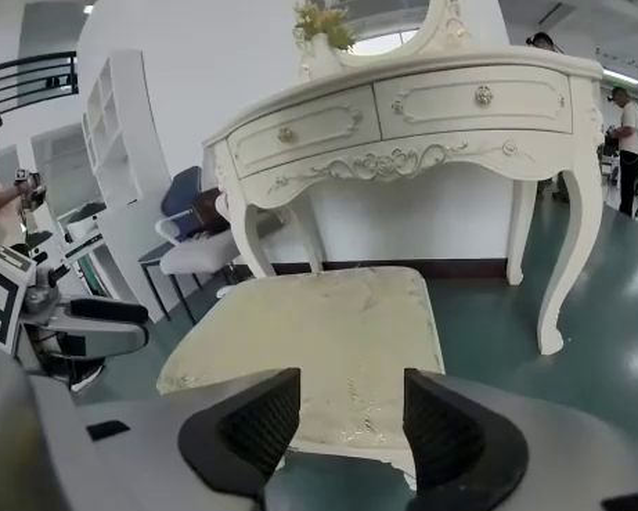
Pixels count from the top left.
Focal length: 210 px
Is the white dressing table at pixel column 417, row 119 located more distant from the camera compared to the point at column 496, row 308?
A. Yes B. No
B.
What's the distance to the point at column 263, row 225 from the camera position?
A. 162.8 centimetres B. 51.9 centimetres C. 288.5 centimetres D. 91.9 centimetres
D.
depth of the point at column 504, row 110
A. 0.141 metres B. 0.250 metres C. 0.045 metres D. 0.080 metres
B.
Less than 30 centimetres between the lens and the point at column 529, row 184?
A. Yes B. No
B.
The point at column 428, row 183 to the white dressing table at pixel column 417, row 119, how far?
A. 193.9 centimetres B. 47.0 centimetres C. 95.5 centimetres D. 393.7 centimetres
B.
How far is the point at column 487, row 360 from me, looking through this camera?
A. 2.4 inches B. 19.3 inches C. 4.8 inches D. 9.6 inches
B.
